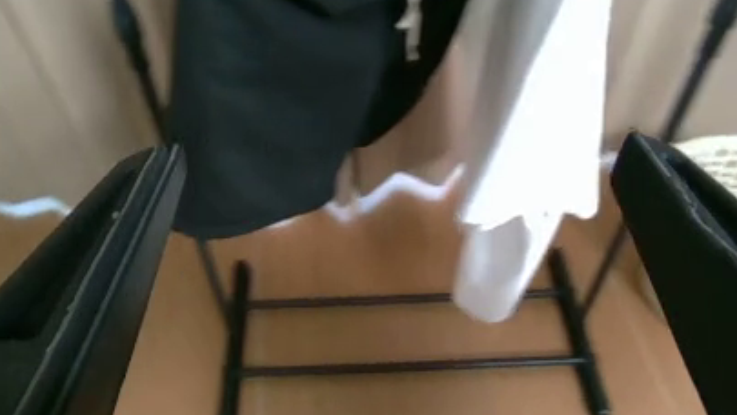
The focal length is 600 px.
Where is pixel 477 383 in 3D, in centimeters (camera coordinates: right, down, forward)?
(23.7, 38.3, 131.2)

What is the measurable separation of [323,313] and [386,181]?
1.548 ft

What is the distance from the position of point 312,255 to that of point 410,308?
30.2 cm

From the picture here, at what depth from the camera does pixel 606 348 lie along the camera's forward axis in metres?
1.356

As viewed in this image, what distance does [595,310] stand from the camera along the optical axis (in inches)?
55.97

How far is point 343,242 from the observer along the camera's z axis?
1587 mm

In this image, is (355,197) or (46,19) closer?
(46,19)

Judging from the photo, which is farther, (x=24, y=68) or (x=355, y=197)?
(x=355, y=197)

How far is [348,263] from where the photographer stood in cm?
153.9

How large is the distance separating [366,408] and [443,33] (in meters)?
0.841

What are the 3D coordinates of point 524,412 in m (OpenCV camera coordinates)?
(0.328, 0.429, 1.264)

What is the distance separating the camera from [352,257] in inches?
61.11

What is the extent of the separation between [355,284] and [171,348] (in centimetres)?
46.3

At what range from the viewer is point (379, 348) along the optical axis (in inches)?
53.91

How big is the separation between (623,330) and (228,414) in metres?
0.907

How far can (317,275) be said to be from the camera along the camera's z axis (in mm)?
1516

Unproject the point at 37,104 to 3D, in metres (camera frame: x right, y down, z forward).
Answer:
(-0.699, -0.217, 1.216)

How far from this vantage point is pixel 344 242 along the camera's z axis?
1.587 metres

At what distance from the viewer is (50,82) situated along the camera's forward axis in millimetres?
1171

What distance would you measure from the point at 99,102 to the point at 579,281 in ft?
3.923
